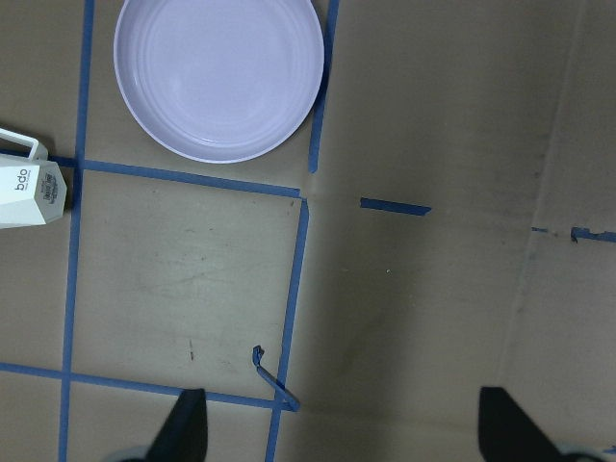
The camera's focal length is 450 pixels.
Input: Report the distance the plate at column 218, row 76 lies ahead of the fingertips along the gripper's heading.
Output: 0.303 metres
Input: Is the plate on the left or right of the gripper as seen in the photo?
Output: left
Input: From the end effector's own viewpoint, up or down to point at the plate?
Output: up
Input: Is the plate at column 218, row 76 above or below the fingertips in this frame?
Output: above
